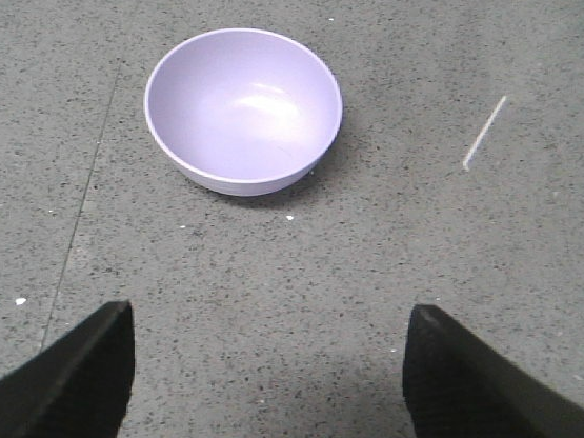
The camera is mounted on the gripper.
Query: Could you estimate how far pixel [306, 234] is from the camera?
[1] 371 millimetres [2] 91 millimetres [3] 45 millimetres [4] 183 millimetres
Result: [1]
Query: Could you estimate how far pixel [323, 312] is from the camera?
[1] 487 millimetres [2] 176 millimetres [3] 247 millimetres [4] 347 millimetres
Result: [4]
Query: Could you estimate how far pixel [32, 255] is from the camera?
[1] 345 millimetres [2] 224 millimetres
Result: [1]
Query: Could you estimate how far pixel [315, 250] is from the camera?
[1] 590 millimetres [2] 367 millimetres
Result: [2]
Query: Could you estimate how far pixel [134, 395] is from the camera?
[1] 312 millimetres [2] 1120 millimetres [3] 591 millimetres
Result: [1]
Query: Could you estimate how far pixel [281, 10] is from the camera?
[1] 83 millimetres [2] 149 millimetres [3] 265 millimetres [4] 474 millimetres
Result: [4]
